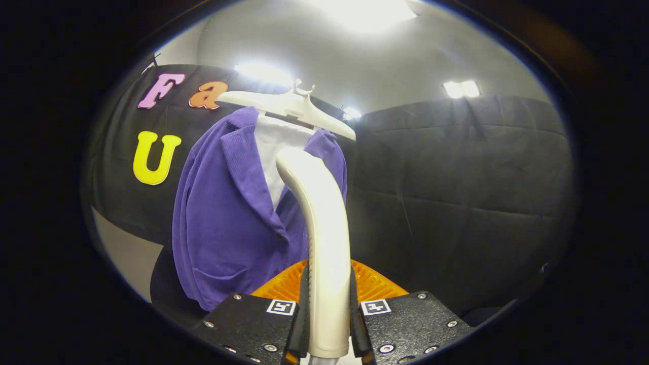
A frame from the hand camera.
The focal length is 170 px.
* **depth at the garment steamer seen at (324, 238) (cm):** 11.2
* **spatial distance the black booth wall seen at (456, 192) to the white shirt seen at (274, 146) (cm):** 65.6
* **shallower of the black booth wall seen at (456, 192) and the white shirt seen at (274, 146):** white shirt
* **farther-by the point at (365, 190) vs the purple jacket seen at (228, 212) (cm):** 65.5
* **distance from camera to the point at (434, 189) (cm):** 60.0
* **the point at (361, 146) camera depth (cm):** 103.1
